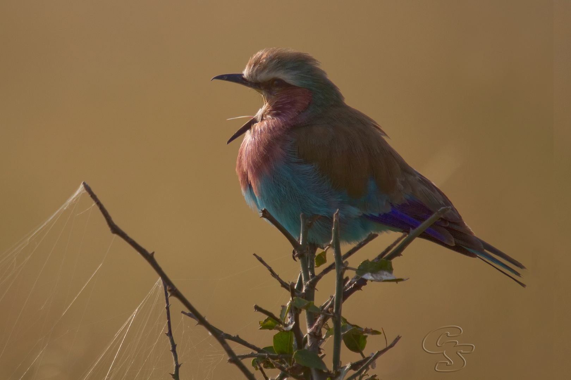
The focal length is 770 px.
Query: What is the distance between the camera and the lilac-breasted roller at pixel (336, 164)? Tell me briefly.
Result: Roughly 590 mm.
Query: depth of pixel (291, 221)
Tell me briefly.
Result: Somewhere near 590 mm.
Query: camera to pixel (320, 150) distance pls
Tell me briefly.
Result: Pixel (320, 150) sits about 592 mm away.
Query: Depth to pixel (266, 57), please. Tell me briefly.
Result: The depth is 622 mm.
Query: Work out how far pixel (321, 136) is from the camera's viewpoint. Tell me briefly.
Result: Looks like 596 mm.
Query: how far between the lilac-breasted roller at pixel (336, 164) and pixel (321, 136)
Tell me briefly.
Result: They're about 25 mm apart.
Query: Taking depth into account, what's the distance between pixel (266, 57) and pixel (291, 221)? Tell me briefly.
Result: I get 138 mm.
